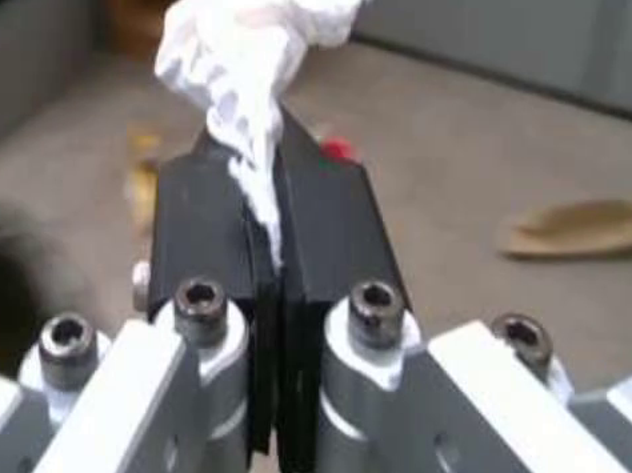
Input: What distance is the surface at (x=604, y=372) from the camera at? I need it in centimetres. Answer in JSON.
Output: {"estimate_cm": 89}
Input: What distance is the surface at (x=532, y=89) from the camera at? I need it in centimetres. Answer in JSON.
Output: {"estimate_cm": 135}
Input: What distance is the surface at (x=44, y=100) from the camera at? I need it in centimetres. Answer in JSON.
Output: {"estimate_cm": 123}
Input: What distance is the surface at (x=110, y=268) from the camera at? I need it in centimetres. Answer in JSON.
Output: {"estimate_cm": 95}
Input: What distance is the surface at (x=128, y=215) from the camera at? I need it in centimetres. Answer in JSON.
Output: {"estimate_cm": 103}
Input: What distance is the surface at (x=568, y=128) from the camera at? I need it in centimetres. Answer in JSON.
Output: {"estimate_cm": 126}
